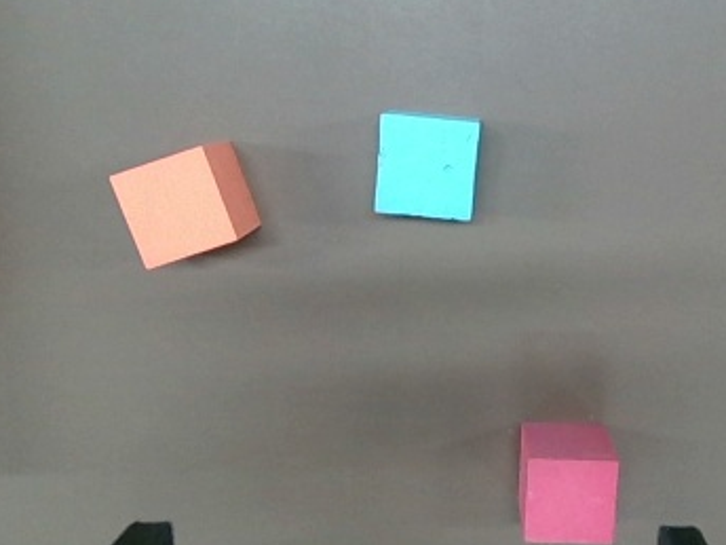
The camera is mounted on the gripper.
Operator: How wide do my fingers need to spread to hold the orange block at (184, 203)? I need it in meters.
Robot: 0.075 m
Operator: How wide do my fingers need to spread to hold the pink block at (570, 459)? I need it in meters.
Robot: 0.062 m
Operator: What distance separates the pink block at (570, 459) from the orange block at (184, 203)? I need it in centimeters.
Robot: 28.5 cm
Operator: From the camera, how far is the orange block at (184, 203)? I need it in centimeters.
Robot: 48.2 cm
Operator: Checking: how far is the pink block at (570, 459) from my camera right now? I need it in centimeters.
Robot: 52.0 cm
